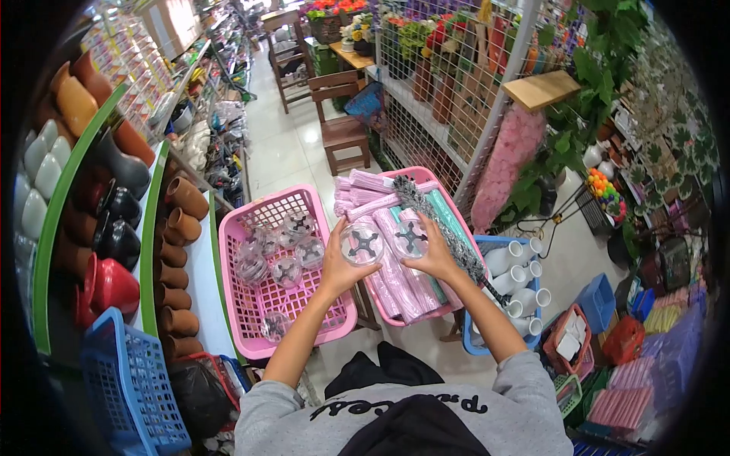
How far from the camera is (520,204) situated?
753 mm

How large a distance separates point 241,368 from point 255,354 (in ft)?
1.172

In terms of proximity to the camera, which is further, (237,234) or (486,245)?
(486,245)

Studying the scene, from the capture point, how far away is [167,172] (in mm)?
735

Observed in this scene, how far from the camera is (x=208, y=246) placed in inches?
32.81

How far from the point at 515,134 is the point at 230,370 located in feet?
3.758

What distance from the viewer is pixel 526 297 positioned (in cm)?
59.8

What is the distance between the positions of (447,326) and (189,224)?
1.481 m

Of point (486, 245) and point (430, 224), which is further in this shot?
point (486, 245)

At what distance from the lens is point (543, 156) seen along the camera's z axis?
0.564 meters

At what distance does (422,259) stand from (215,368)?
2.134 ft

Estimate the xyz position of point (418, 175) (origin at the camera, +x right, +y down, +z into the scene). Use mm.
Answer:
(161, -167, 755)

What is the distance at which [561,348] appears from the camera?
2.656ft

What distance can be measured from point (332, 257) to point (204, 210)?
2.852 ft

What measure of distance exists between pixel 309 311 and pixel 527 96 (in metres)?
0.626

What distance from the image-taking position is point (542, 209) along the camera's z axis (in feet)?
4.754

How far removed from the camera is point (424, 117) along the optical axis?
0.992 m

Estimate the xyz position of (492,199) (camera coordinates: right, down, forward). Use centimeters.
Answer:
(43.5, -9.5, 74.2)

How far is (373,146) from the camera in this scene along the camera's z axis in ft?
5.763

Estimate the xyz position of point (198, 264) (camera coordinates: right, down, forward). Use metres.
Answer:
(-0.741, 0.165, 0.795)
